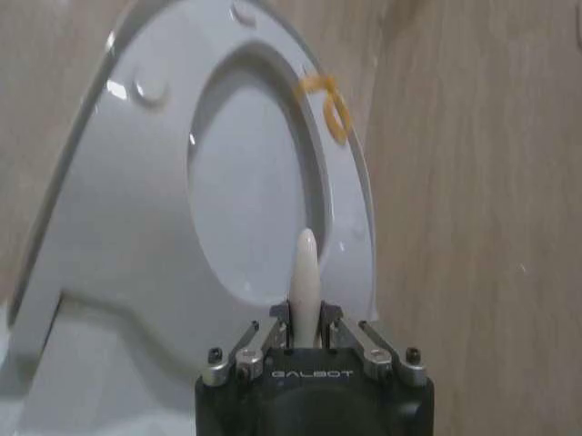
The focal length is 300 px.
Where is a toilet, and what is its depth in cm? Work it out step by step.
Location: (196, 168)
Endpoints: (41, 217), (373, 217)
Span in the image = 373 - 41 = 332 px
Physical span ~ 40.1 cm
Distance = focal length * physical span / span in the image = 300 * 40.1 / 332 = 36.2 cm
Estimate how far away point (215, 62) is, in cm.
38.1
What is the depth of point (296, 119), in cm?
50.2
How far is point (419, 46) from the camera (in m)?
0.93
